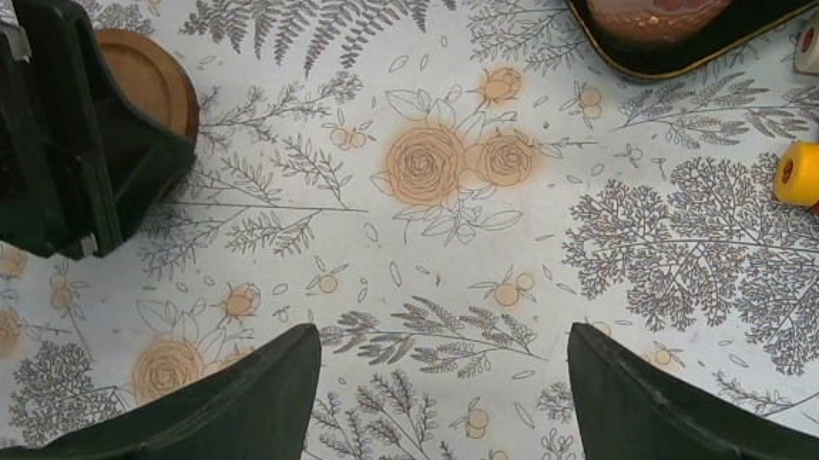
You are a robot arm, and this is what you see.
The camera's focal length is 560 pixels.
Input: To approach the yellow wheel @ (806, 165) from its side facing away from the gripper, should you come in from the left or right, in the camera's view?
Output: right
Input: Should the camera swing right or left to carry the coaster @ (151, 77) away from the centre of the view?
Output: right
Input: To slide the yellow wheel away from the centre of the photo, which side of it should you push on, right or left?
Output: left
